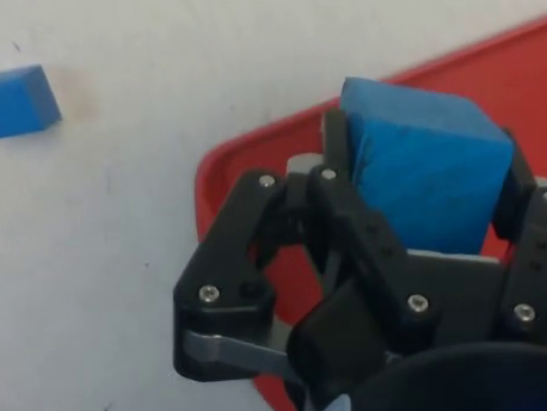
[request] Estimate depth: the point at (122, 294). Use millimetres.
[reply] Its depth is about 458 millimetres.
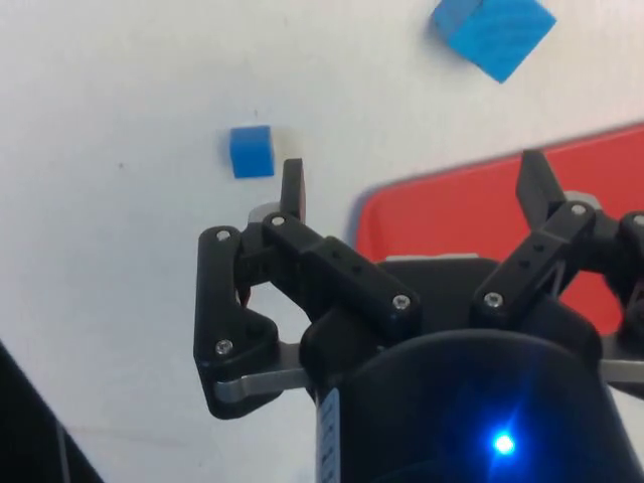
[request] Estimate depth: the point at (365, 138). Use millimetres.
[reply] Its depth is about 473 millimetres.
